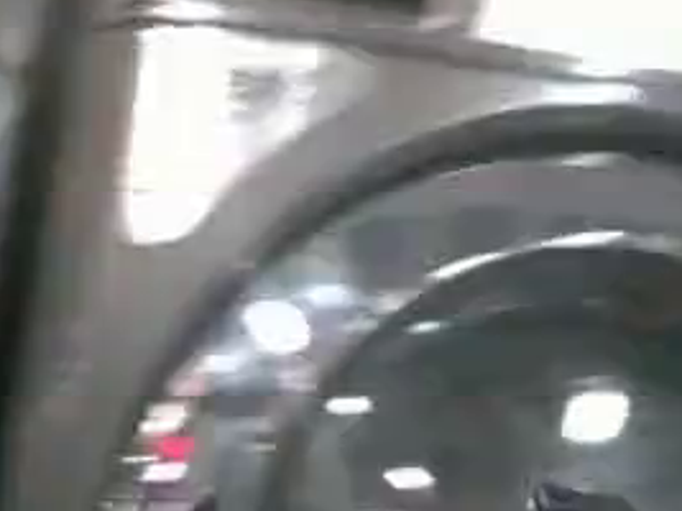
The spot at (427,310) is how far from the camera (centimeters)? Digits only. 48.7
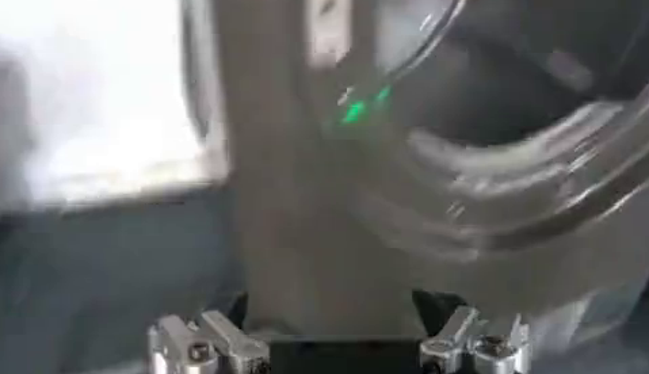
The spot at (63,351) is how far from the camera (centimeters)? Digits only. 69.9
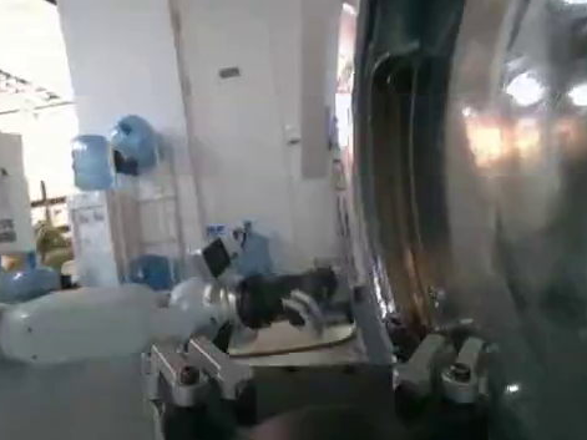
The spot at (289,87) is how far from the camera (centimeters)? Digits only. 336.1
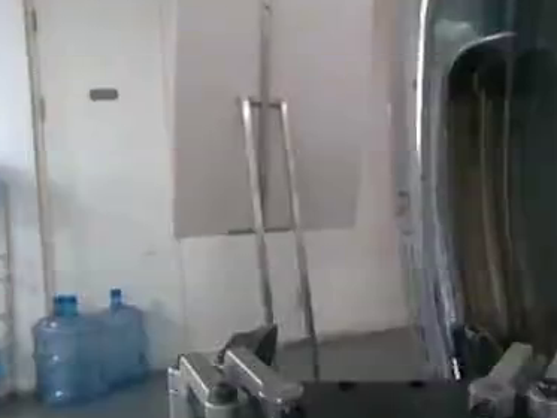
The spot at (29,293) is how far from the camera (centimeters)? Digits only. 299.9
